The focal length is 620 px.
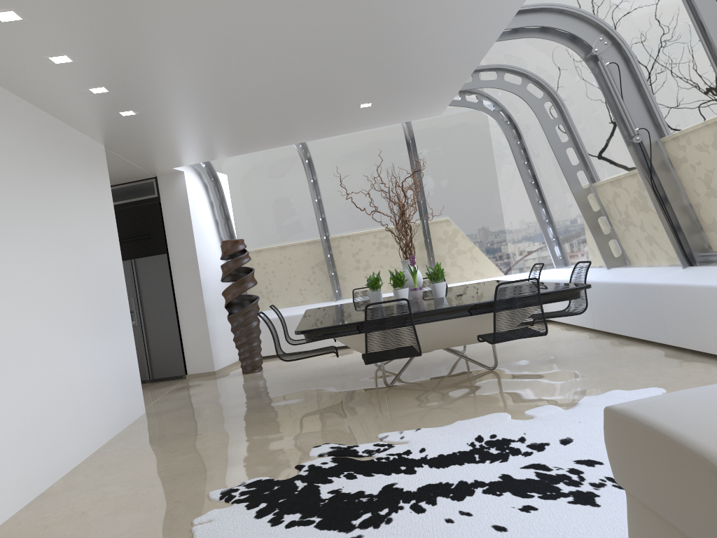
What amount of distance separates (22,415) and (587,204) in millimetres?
6064

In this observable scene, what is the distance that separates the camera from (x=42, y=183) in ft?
16.4

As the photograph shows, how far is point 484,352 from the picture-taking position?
7.20 m

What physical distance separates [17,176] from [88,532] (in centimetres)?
266

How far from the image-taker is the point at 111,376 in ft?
19.2

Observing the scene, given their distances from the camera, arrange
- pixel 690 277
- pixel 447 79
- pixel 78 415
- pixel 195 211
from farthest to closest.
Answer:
1. pixel 195 211
2. pixel 447 79
3. pixel 690 277
4. pixel 78 415

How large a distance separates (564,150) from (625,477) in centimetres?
659

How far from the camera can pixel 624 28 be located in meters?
5.41

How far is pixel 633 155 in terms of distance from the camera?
5.70 m

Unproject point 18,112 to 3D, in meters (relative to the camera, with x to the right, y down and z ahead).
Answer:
(-2.61, -1.20, 4.77)

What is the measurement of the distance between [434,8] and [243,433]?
355 cm

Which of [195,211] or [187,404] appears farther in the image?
[195,211]

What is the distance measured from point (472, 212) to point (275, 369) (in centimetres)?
367

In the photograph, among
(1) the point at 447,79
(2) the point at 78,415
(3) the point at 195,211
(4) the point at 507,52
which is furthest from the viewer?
(3) the point at 195,211

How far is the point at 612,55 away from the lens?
18.4 feet

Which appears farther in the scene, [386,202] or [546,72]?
[386,202]

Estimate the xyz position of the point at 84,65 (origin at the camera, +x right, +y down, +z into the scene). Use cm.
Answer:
(-194, -144, 440)

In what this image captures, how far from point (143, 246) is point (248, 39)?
17.1ft

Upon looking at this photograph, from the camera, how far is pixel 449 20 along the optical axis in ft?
15.2

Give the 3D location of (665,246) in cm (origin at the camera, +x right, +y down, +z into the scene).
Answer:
(313, -23, 633)

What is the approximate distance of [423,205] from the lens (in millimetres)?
9268

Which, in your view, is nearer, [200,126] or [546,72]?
[200,126]

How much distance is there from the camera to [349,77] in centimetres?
561
